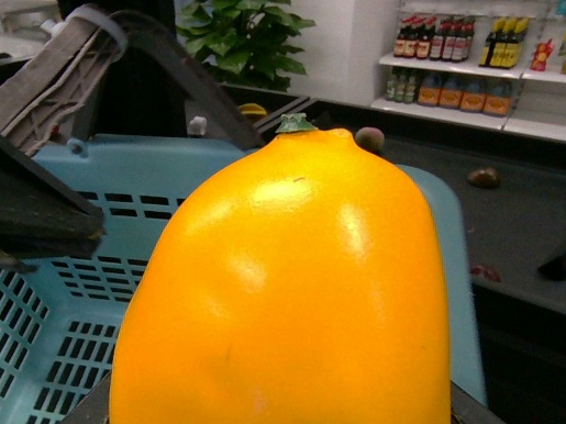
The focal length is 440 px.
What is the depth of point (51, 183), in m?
0.145
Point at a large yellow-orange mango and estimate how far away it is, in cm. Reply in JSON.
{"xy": [280, 400], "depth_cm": 6.1}
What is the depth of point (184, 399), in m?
0.064
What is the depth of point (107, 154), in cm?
33.8
